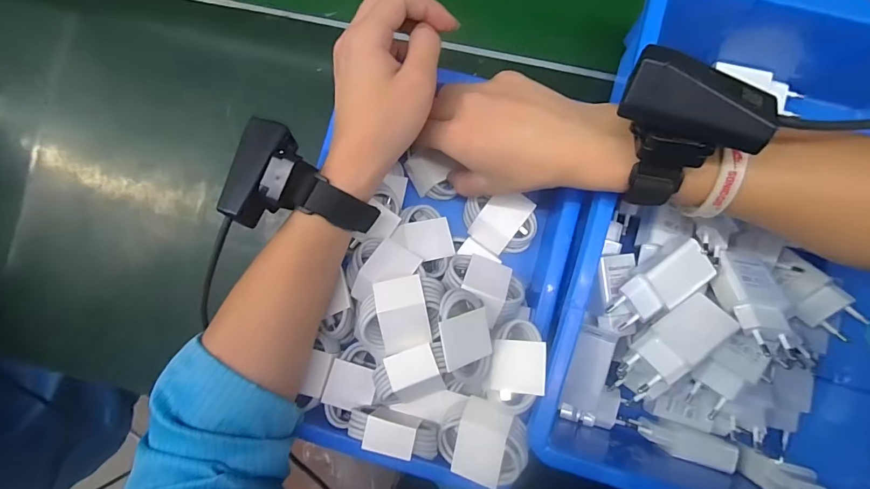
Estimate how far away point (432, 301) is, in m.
0.291
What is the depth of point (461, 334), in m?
0.283
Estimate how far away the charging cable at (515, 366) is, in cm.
29.2
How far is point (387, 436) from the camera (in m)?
0.291
